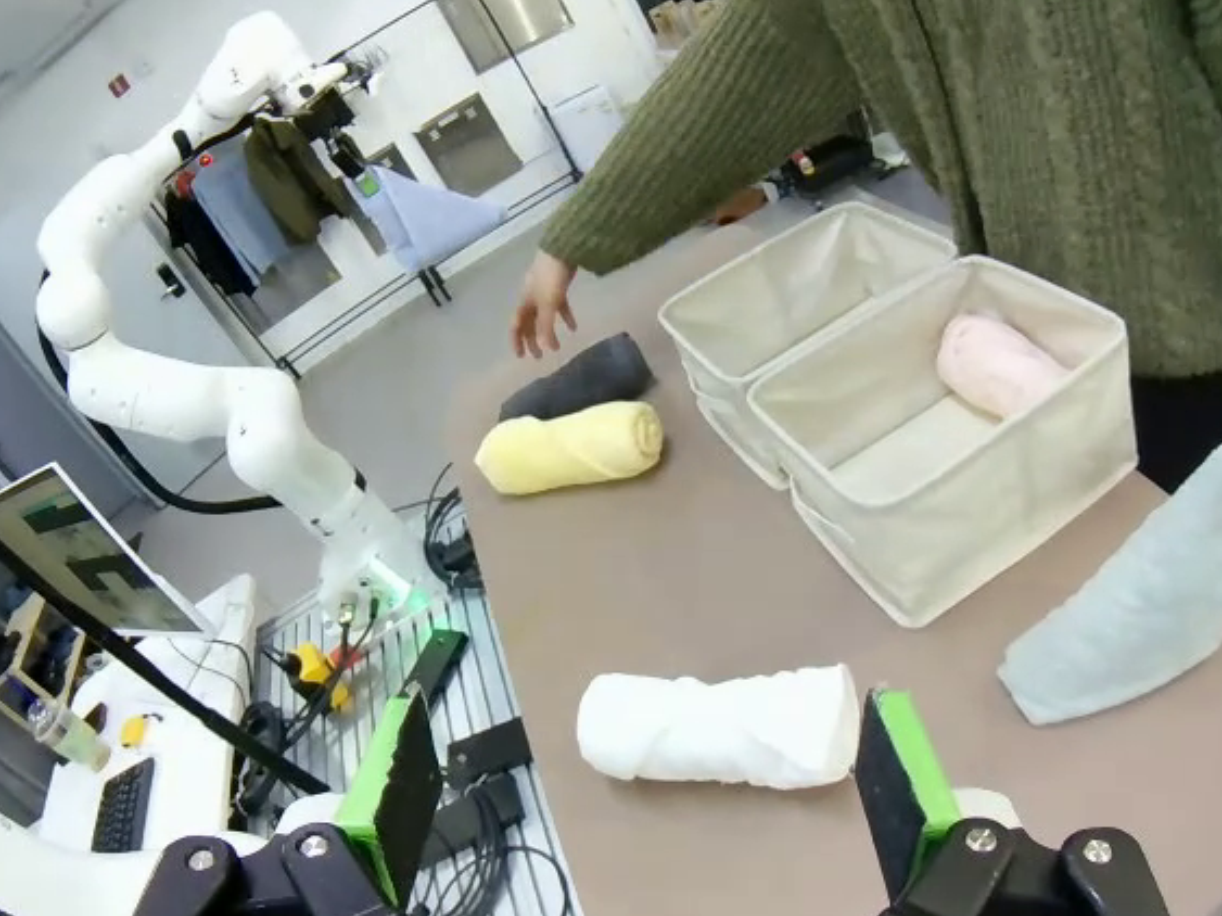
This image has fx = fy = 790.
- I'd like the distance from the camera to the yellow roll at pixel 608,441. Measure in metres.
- roughly 0.870 m
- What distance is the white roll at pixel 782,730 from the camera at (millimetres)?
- roughly 515 mm
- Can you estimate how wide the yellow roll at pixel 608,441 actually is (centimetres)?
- roughly 7.9 cm
